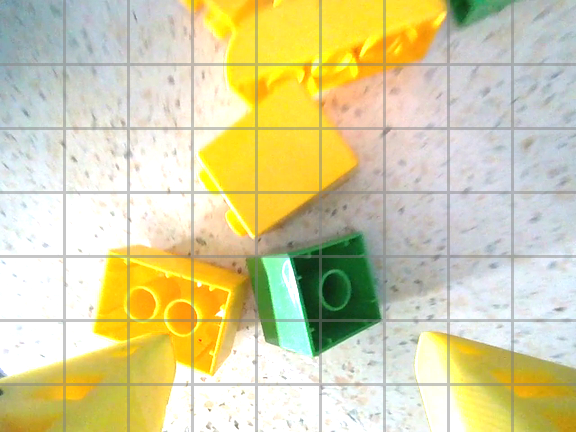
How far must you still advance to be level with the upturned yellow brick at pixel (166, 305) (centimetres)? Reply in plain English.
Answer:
Something like 2.9 cm.
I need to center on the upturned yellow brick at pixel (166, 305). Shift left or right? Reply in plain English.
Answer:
The upturned yellow brick at pixel (166, 305)? left.
